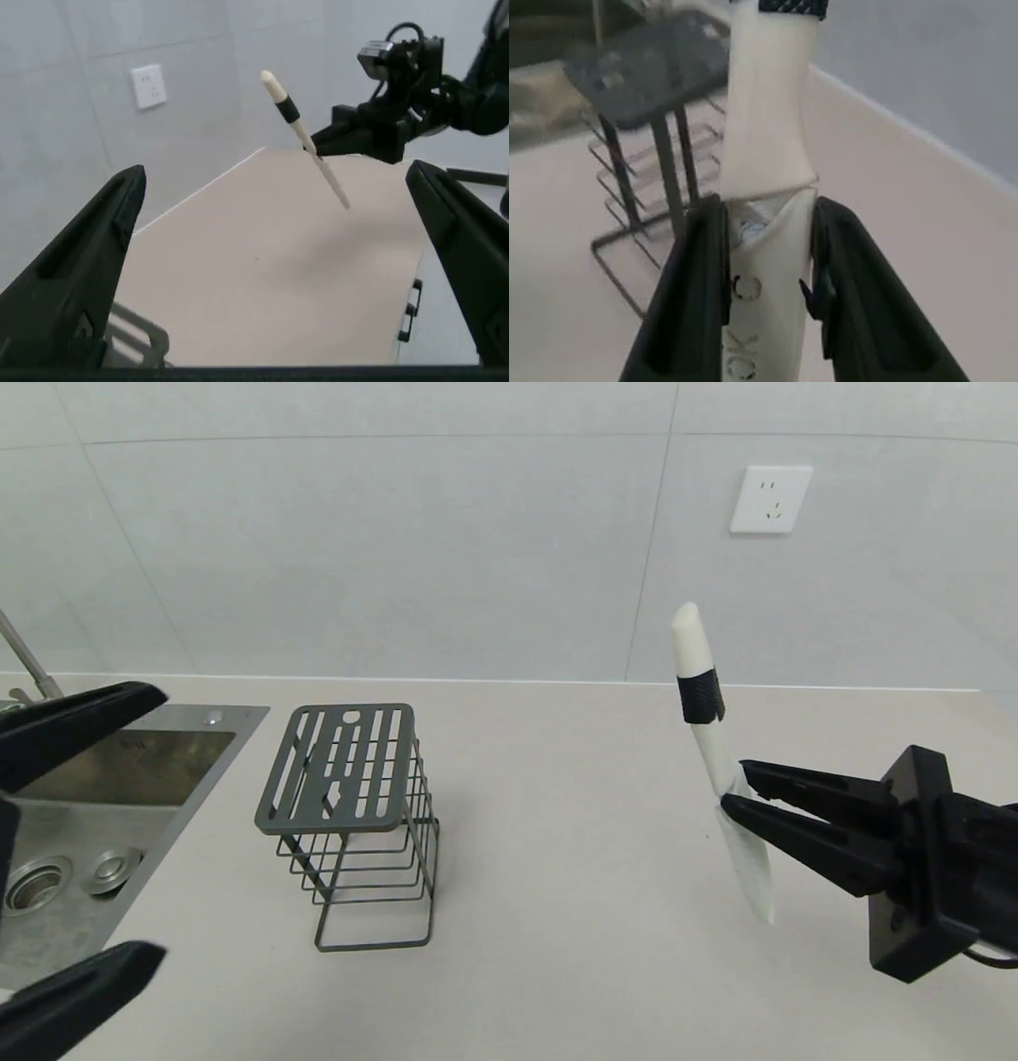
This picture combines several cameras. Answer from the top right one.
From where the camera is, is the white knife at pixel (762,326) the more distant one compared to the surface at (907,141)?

no

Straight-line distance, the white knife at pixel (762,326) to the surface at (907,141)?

Somewhere around 53.4 centimetres.

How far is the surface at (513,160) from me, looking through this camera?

Close to 58.5 centimetres.

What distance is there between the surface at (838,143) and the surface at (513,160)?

I get 36.9 centimetres.

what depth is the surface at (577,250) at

Looks like 47.0 centimetres.

